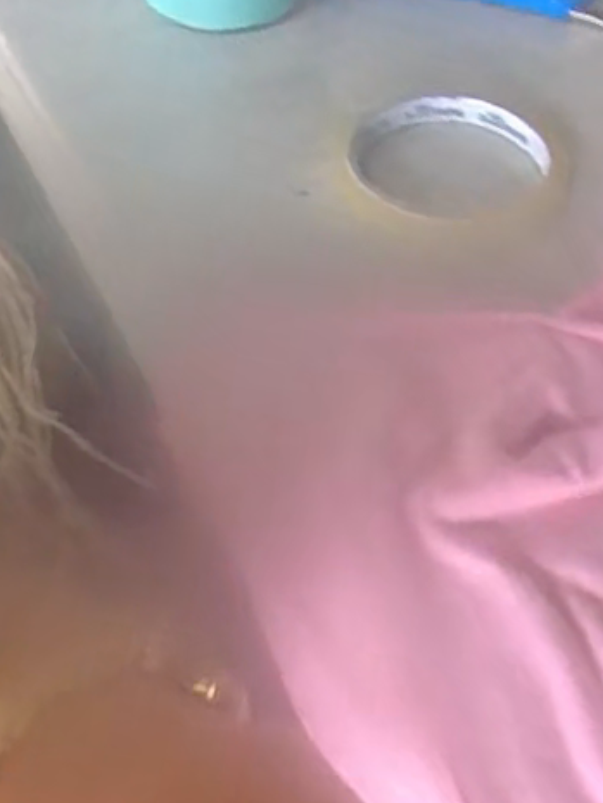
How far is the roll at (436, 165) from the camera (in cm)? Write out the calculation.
Endpoints: (347, 158), (552, 158)
Actual span ≈ 8.0 cm
Span in pixels = 552 - 347 = 205 px
Focal length ≈ 990 px
Distance from the camera = focal length · actual span / span in pixels = 990 · 8.0 / 205 = 38.6 cm
